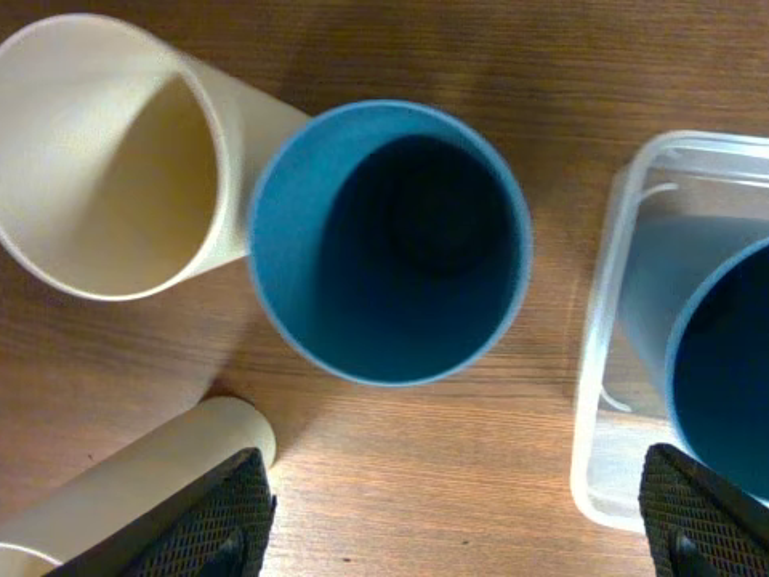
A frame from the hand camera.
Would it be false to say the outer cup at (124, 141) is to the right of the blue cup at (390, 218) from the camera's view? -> Yes
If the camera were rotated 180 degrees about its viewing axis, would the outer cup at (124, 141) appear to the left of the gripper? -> No
